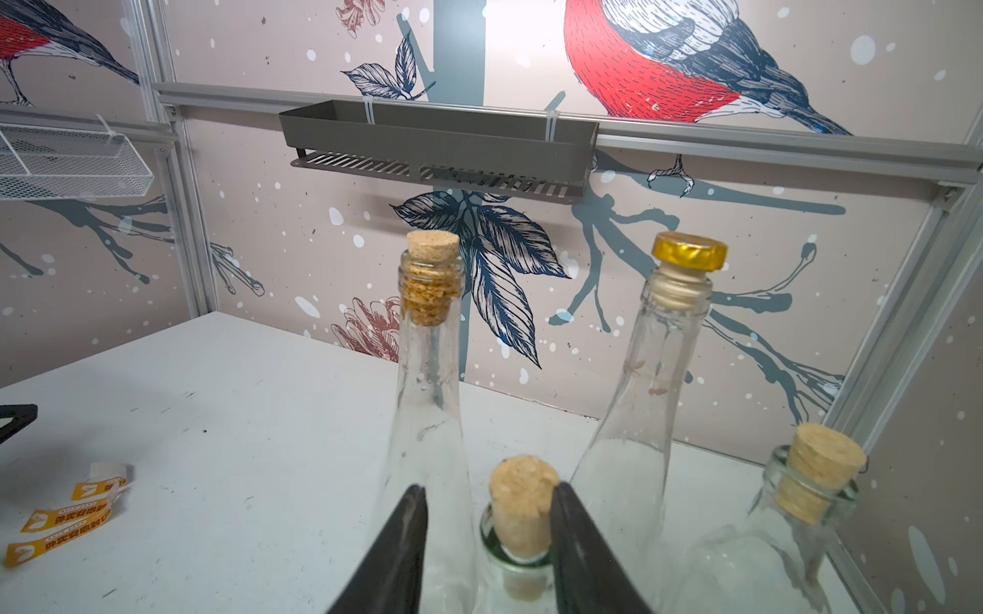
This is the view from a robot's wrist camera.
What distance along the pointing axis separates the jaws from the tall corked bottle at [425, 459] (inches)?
2.2 in or so.

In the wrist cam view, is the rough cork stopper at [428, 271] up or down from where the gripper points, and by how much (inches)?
Shift 1.4 in up to line up.

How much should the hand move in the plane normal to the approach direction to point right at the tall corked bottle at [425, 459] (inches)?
It's 1.3 in left and 1.9 in down in the gripper's frame.

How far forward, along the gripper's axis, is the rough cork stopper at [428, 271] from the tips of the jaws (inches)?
About 2.7 in, forward only.

